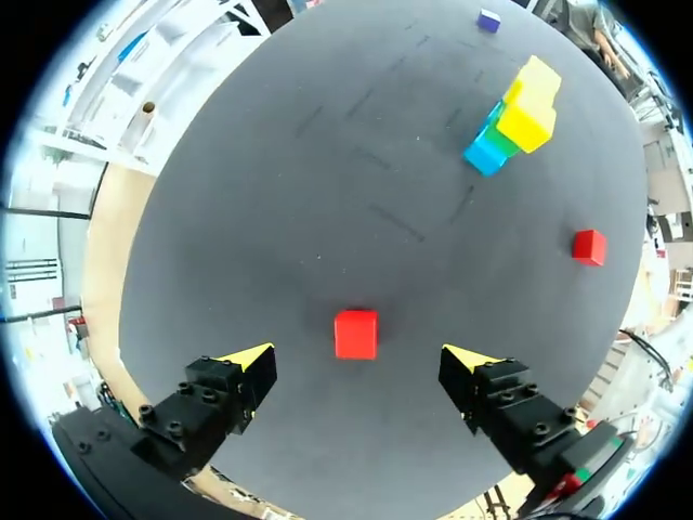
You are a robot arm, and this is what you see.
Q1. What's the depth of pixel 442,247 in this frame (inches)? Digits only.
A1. 7.0

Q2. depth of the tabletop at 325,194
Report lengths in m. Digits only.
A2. 0.187

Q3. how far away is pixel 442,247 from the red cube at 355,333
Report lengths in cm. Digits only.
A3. 9.7

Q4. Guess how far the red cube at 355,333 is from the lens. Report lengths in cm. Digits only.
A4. 15.8

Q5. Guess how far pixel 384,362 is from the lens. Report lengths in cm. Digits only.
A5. 18.5

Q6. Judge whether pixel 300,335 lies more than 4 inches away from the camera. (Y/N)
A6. Y.

